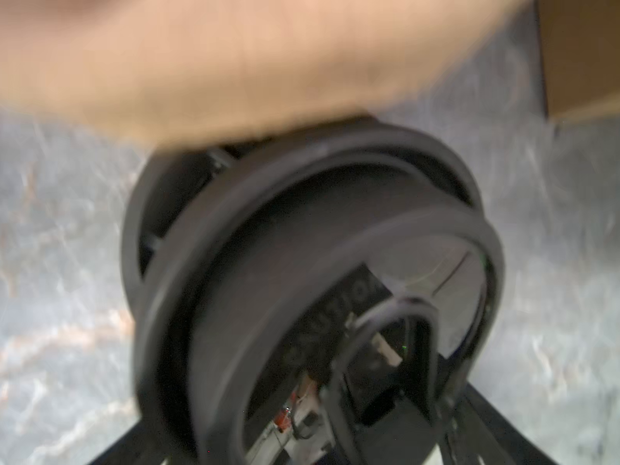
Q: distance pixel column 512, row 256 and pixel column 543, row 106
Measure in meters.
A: 0.049
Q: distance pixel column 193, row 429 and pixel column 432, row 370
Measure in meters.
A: 0.058
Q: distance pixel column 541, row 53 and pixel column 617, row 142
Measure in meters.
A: 0.038
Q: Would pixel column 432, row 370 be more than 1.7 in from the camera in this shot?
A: yes
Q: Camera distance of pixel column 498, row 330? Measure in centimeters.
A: 9.3
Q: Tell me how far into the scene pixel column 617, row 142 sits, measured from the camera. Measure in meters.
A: 0.083
